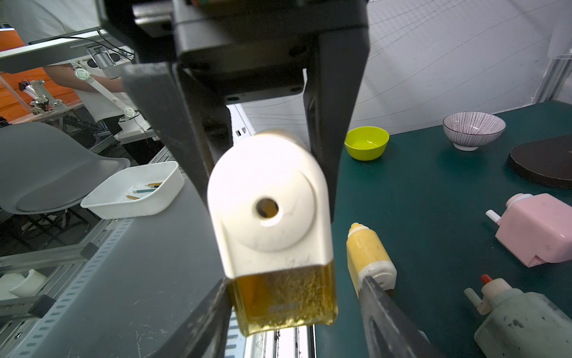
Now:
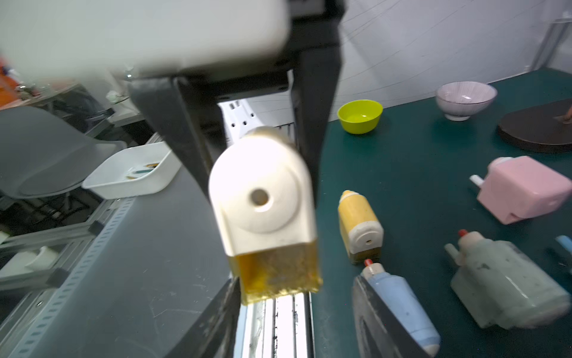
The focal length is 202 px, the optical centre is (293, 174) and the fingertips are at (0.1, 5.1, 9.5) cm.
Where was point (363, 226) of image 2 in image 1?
[375, 267]
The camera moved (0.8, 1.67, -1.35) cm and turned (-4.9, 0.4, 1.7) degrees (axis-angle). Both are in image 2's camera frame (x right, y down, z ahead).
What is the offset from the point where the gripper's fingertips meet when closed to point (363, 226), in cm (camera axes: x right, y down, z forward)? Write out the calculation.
Same point in image 1: (375, 267)
Lens distortion: small, but non-square pixels can throw off triangulation
Depth: about 26.8 cm
Right of the camera: about 9.3 cm
Down from the camera: about 6.4 cm
From the fingertips = (right, down, depth) - fingertips = (9.3, 6.4, 26.8) - (0.1, 5.1, 9.5) = (9.2, 1.3, 17.3) cm
Is that point where the fingertips would close? no
